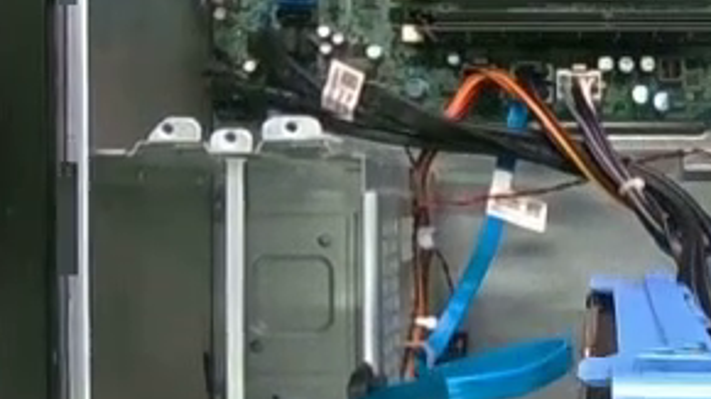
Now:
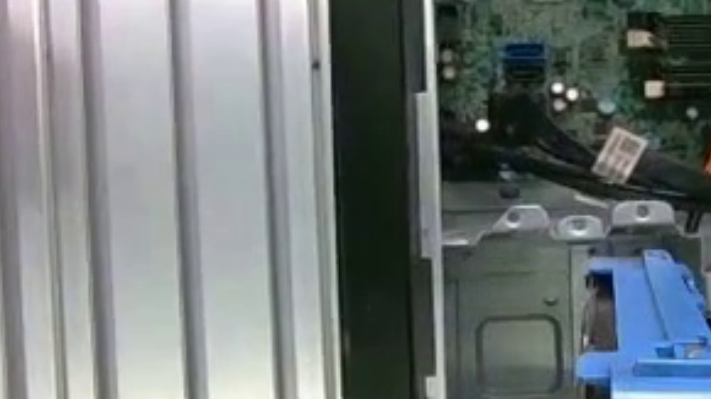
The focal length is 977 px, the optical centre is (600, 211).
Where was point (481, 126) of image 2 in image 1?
[249, 66]
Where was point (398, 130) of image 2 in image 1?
[42, 39]
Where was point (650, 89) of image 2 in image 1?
[407, 33]
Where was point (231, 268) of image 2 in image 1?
hidden
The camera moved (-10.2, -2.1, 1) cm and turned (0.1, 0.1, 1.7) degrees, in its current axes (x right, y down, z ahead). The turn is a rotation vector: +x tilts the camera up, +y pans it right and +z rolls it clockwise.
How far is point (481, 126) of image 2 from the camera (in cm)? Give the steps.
In image 1: (249, 66)
Lens distortion: small
With the camera's turn undone = (249, 66) rotated by (-0.1, -0.1, -1.7) degrees = (243, 78)
Parallax in x = 243 - 481 = -238 px
Pixels from centre = 243 - 600 = -357 px
Depth = (focal length · move right - pixels from centre · move ahead) / parallax = (977 · (-10.2) - (-357) · 1) / (-238) = (-9965.4 - (-357)) / (-238) = -9608.4 / (-238) = 40.4 cm
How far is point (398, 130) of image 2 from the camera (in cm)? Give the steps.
In image 1: (42, 39)
Lens distortion: small
With the camera's turn undone = (42, 39) rotated by (-0.1, -0.1, -1.7) degrees = (35, 57)
Parallax in x = 35 - 398 = -363 px
Pixels from centre = 35 - 600 = -565 px
Depth = (focal length · move right - pixels from centre · move ahead) / parallax = (977 · (-10.2) - (-565) · 1) / (-363) = (-9965.4 - (-565)) / (-363) = -9400.4 / (-363) = 25.9 cm
